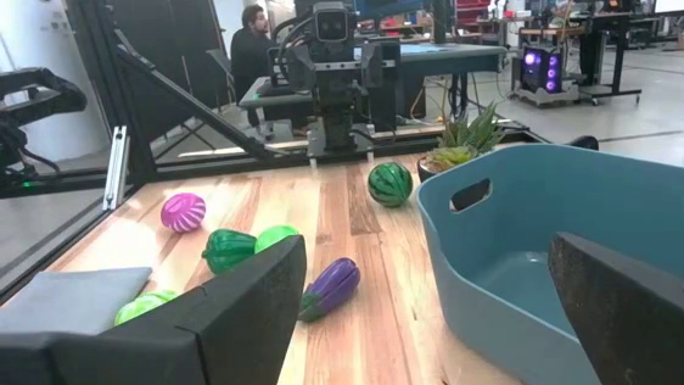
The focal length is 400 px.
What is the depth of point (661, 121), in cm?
380.0
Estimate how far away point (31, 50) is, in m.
3.483
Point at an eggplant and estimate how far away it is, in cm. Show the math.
Pixel: (329, 293)
Opposite edges: (315, 279), (338, 303)
Size in pixels = √((338 - 315)² + (303 - 279)²) = 33 px
Physical size ≈ 3.1 cm
Depth = focal length · physical size / size in pixels = 400 · 3.1 / 33 = 37.6 cm
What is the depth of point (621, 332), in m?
0.078
